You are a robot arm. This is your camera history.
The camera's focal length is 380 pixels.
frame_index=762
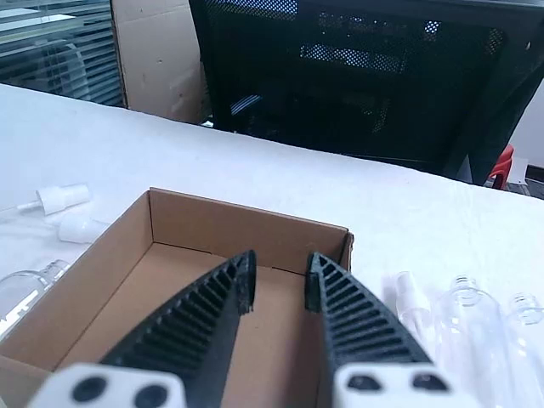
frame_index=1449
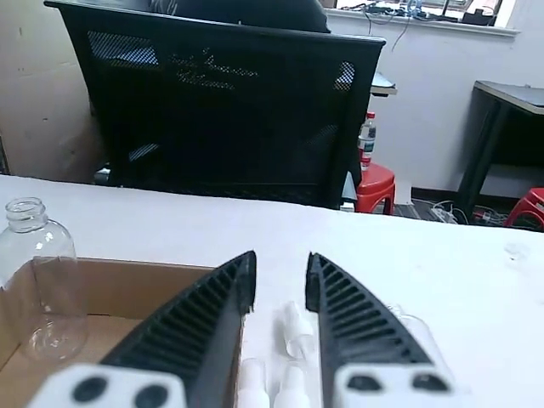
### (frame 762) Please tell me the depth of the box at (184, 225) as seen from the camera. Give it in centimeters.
Maybe 31.7 cm.

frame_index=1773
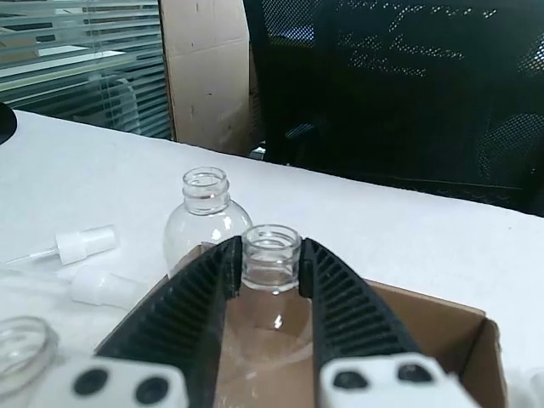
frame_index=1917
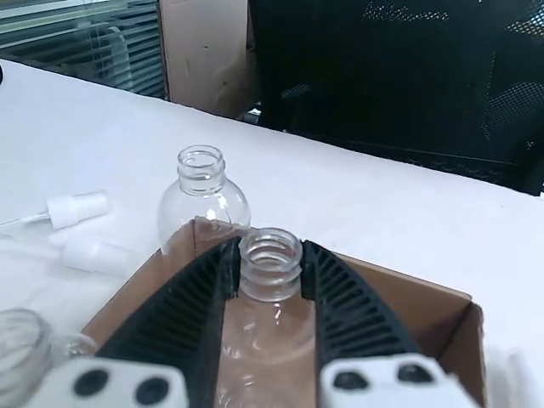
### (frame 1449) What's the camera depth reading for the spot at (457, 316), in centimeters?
Roughly 36.7 cm.

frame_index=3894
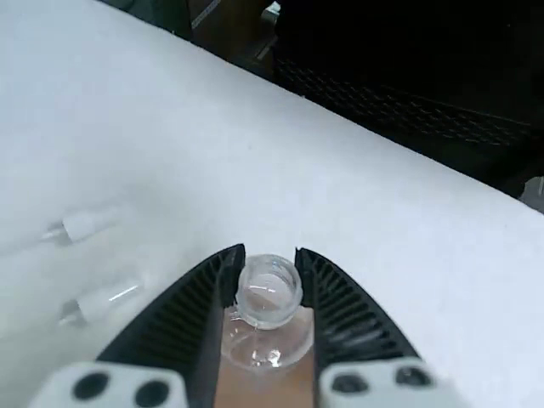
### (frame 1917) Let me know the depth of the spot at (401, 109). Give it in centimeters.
Somewhere near 60.1 cm.

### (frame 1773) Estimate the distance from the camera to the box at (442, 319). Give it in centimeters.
That's 22.8 cm.

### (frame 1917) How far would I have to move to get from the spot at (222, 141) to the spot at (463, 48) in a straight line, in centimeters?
approx 36.2 cm

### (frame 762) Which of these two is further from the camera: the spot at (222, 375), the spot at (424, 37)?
The spot at (424, 37) is the farther one.

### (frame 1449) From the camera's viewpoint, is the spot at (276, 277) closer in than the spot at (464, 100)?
Yes.

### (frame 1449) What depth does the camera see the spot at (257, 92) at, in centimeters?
64.7 cm, roughly.

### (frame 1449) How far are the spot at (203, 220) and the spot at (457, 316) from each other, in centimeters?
Approximately 31.4 cm.

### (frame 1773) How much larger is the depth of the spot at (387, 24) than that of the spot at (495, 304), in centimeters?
Around 20.6 cm, I think.

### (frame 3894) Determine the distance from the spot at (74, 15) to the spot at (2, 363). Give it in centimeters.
Close to 35.5 cm.

